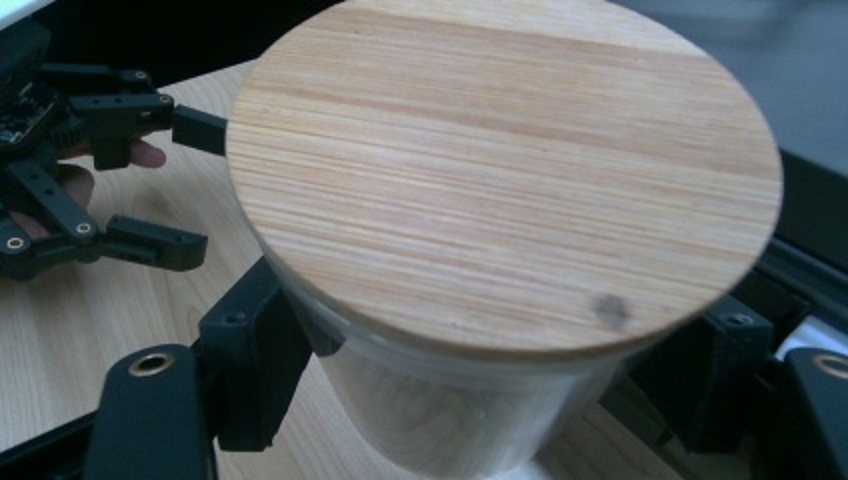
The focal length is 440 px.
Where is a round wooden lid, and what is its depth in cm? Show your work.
Position in the image: (505, 163)
Edge pixels: (235, 180), (781, 180)
Apparent size = 781 - 235 = 546 px
Physical size ≈ 7.0 cm
Depth = focal length * physical size / apparent size = 440 * 7.0 / 546 = 5.6 cm
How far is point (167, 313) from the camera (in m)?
0.24
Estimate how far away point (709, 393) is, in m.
0.07
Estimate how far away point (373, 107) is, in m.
0.06
